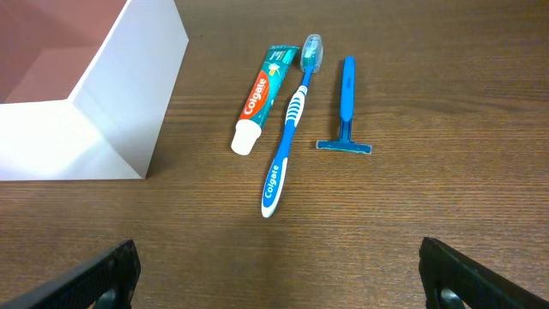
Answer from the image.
From the image, the width of the toothpaste is estimated at 22 mm.
The estimated distance from the toothpaste located at (280, 52) to the toothbrush located at (311, 52) is 36 mm.
